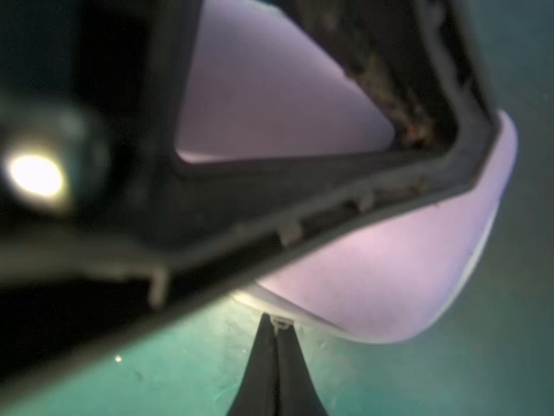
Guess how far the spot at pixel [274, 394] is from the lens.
It's roughly 6.3 cm from the lens.
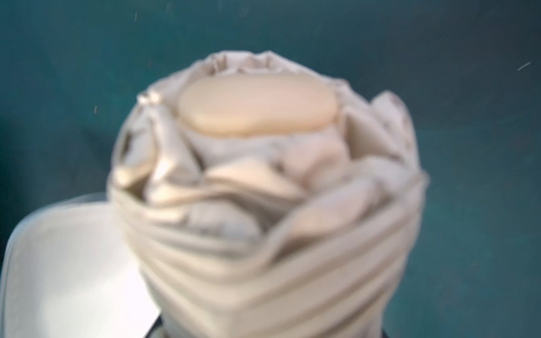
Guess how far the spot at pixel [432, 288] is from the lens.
It's roughly 20.4 cm from the lens.
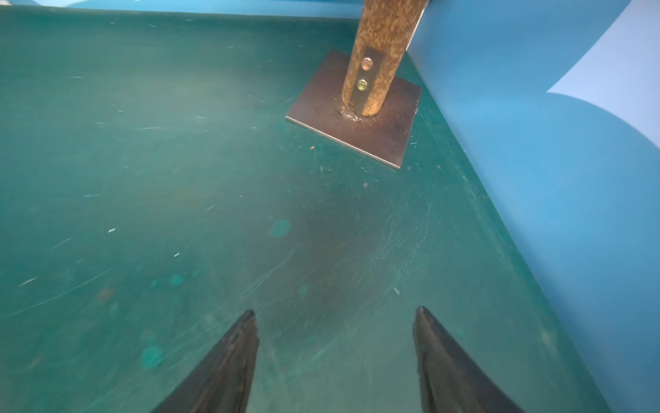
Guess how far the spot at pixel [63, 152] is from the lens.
It's roughly 21.4 cm from the lens.
